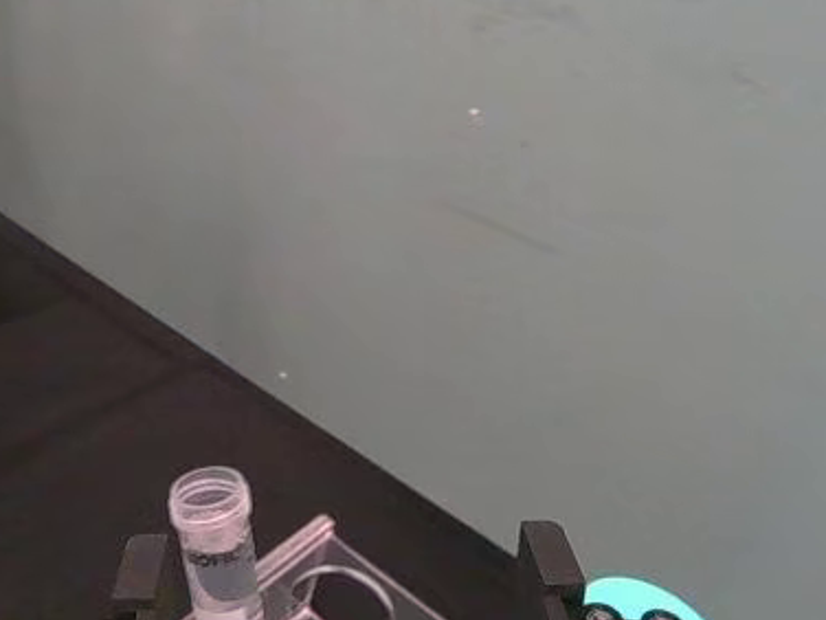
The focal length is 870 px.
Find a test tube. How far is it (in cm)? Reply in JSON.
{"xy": [209, 500], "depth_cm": 20.7}
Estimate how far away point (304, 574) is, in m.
0.25
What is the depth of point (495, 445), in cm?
78.0
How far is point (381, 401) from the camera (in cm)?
85.1
